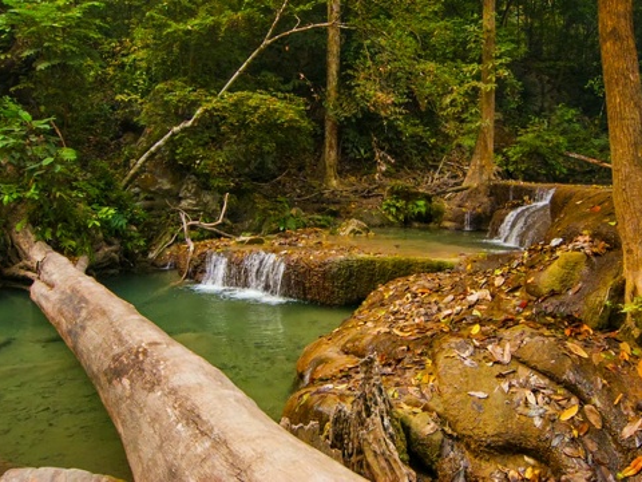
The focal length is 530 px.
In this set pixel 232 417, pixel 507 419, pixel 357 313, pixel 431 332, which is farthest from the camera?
pixel 357 313

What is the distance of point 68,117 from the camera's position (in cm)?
1249

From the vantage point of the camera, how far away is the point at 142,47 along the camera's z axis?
1377 cm

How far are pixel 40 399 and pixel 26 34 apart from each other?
8278 millimetres

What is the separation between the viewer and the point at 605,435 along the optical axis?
11.3 ft

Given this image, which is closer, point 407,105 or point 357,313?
point 357,313

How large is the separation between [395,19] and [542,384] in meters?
11.8

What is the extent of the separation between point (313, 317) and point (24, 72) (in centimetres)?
1074

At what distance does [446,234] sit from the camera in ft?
42.3

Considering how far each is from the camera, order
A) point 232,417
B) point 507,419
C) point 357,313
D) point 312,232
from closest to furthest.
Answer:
point 232,417 < point 507,419 < point 357,313 < point 312,232

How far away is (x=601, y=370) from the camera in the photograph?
384 cm

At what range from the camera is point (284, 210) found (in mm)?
13721

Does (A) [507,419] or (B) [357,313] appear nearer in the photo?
(A) [507,419]

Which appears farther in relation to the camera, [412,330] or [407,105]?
[407,105]

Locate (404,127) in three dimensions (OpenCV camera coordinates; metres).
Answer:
(2.45, -3.30, 15.32)

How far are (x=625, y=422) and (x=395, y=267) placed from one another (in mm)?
5407

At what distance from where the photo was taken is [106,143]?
51.0ft

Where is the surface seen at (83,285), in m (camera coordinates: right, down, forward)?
(-2.63, 0.50, 6.11)

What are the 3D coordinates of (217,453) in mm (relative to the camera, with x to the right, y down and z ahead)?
(-498, 1027, 2612)

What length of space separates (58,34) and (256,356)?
847cm

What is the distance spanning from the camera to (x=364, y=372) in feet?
11.3

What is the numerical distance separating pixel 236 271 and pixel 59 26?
19.3 feet

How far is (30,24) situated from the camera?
1083cm
